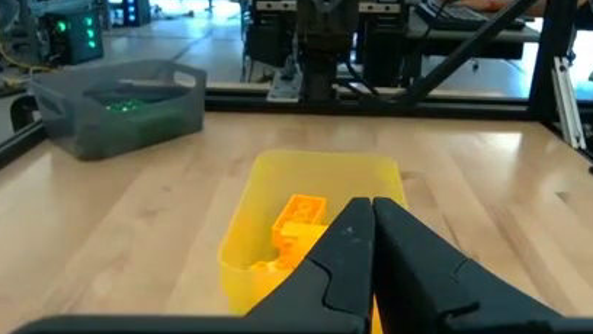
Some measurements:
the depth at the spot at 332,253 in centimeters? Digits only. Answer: 7.7
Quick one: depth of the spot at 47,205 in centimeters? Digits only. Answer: 47.3
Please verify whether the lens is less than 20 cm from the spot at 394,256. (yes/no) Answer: Yes
